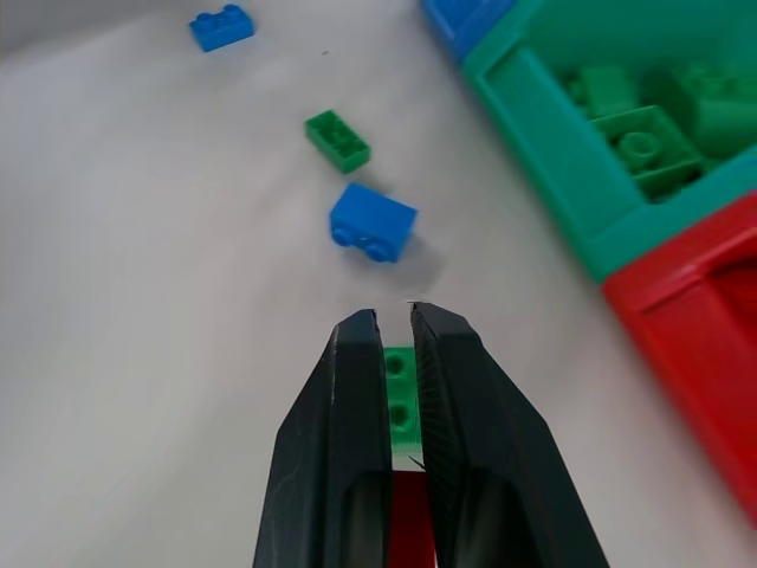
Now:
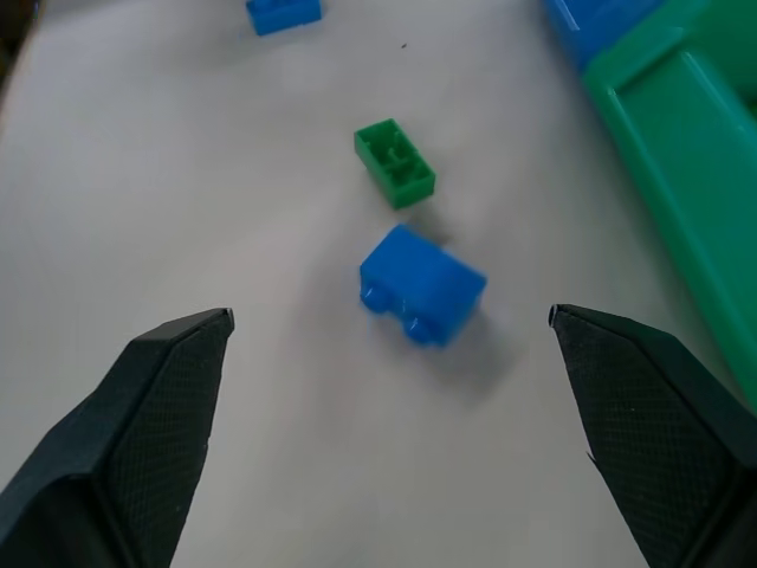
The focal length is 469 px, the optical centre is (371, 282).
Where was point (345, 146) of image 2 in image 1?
[297, 132]
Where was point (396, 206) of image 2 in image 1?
[345, 171]
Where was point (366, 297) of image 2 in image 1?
[336, 236]
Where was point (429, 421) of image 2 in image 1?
[393, 309]
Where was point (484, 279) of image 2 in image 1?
[415, 211]
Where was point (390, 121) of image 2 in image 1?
[330, 111]
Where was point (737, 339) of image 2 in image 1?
[571, 218]
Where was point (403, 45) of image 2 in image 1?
[326, 51]
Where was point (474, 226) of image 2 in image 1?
[402, 179]
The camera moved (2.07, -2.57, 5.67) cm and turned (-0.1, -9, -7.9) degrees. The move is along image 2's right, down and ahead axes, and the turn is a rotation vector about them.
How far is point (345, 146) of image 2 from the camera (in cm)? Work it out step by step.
In image 1: (297, 132)
Lens distortion: small
Without the rotation = (297, 132) rotated by (0.1, 9, 7.9) degrees = (392, 129)
Parallax in x = 392 − 345 = 47 px
Pixels from centre = 392 − 371 = 21 px
Depth = (focal length × move right − pixels from centre × move ahead) / parallax = (469 × 2.07 − 21 × 5.67) / 47 = (970.83 − 119.07) / 47 = 851.76 / 47 = 18.1 cm
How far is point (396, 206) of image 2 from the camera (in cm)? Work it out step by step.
In image 1: (345, 171)
Lens distortion: small
Without the rotation = (345, 171) rotated by (0.1, 9, 7.9) degrees = (434, 172)
Parallax in x = 434 − 396 = 38 px
Pixels from centre = 434 − 371 = 63 px
Depth = (focal length × move right − pixels from centre × move ahead) / parallax = (469 × 2.07 − 63 × 5.67) / 38 = (970.83 − 357.21) / 38 = 613.62 / 38 = 16.1 cm
